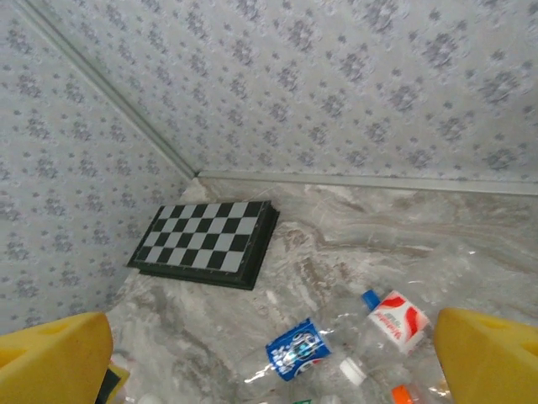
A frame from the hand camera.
<question>For a two-finger grasp, how wide is the blue-labelled bottle?</question>
<answer>5.4cm</answer>
<question>farther from camera: the chessboard or the blue-labelled bottle?</question>
<answer>the chessboard</answer>
